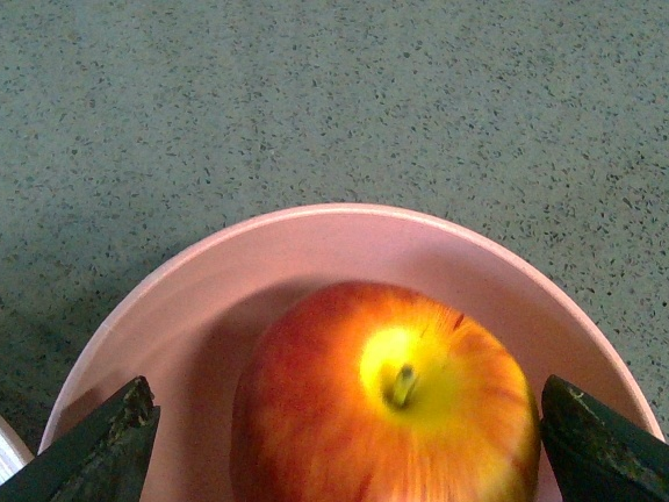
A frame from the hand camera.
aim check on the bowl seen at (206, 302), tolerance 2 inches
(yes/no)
yes
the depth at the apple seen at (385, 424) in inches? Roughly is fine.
3 inches
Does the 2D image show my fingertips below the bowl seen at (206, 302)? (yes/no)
yes
